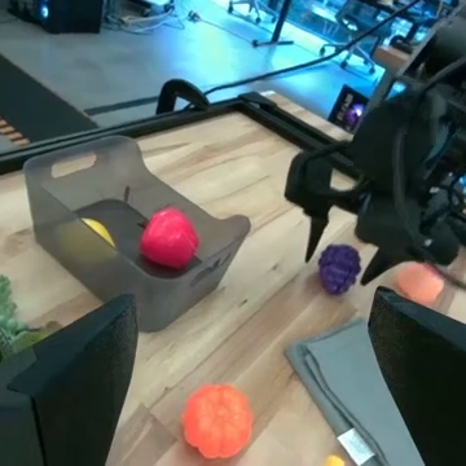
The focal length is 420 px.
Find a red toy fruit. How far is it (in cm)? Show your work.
Pixel: (218, 420)
Edge pixels: (183, 421), (253, 421)
Size in pixels = 253 - 183 = 70 px
Actual size: about 5.1 cm
Distance from the camera = focal length * actual size / size in pixels = 420 * 5.1 / 70 = 30.6 cm
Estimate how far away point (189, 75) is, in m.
3.559
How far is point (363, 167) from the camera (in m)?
0.351
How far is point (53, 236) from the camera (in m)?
0.399
